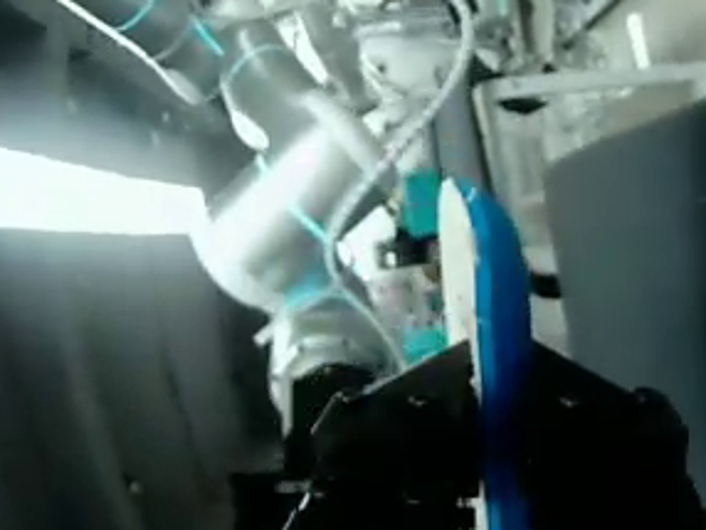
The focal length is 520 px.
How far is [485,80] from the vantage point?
1212 millimetres

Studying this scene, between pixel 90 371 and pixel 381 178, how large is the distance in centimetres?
331.4

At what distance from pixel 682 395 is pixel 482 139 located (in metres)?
0.988

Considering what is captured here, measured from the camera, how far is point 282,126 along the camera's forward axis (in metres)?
0.415

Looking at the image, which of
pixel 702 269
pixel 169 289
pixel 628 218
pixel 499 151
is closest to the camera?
pixel 702 269

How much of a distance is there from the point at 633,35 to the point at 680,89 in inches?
17.59

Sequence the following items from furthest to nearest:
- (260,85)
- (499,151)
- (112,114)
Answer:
(112,114) → (499,151) → (260,85)

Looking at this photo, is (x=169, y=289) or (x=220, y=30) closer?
(x=220, y=30)

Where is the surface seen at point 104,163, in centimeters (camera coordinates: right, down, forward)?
(-178.4, -59.9, 334.7)

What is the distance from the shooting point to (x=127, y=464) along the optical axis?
128.58 inches

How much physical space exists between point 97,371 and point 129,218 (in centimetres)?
116.3

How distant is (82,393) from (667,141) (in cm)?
343.4

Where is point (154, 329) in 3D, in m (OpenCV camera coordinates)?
(-1.608, 0.558, 3.970)

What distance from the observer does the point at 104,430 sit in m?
3.107

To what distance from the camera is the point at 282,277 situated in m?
0.415

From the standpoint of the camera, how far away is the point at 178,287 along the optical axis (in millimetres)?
4413

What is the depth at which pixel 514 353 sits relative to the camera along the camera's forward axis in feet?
0.293

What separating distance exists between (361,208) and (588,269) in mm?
283

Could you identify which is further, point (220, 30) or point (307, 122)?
point (220, 30)

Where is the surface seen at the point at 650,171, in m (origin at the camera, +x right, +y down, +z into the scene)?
(0.221, -0.066, 0.341)

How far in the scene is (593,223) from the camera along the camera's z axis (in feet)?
1.609

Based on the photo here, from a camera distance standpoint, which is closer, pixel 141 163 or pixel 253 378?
pixel 141 163

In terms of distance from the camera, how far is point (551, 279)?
125.5 centimetres
